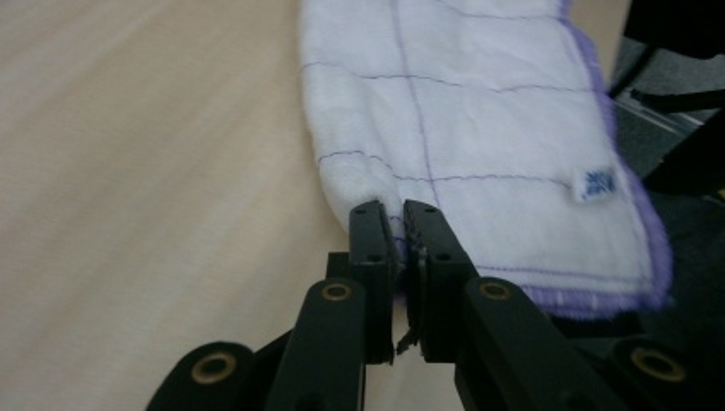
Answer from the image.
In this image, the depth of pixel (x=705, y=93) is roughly 106.5 centimetres.
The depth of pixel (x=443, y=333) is 8.0 centimetres.
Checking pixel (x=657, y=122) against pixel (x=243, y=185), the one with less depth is pixel (x=243, y=185).
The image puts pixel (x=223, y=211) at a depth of 14.4 centimetres.
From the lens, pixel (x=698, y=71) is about 117.1 centimetres away.
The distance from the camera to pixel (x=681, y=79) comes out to 113.7 centimetres.
